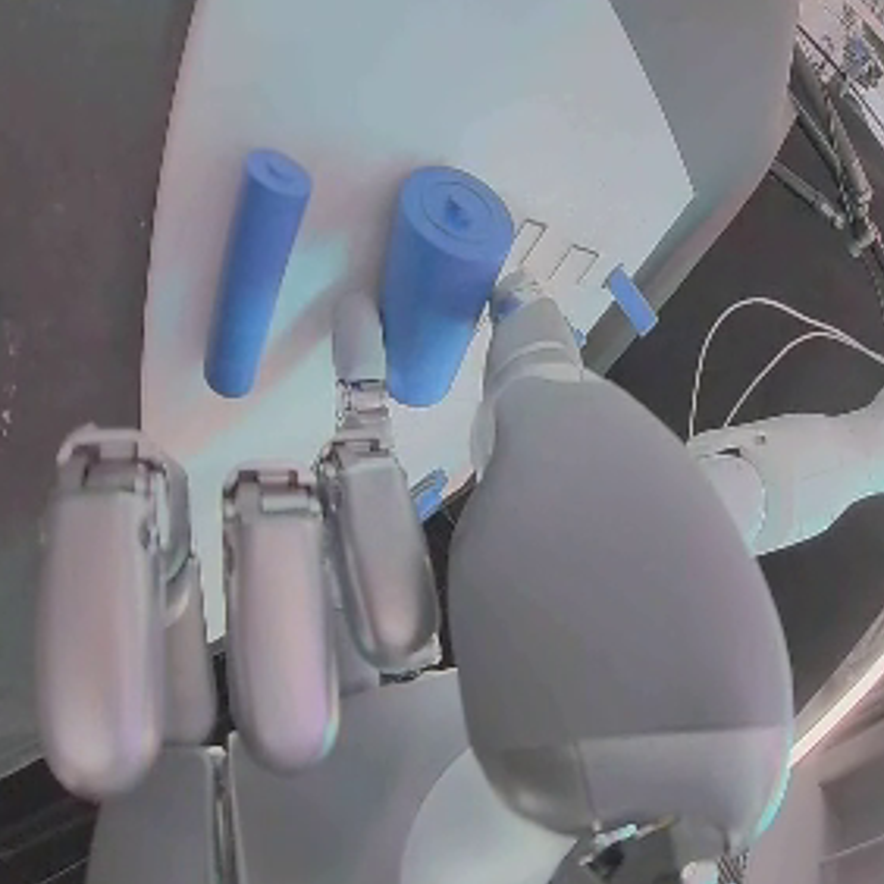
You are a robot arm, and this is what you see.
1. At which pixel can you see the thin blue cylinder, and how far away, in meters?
(255, 271), 0.079 meters
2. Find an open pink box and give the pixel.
open pink box not visible
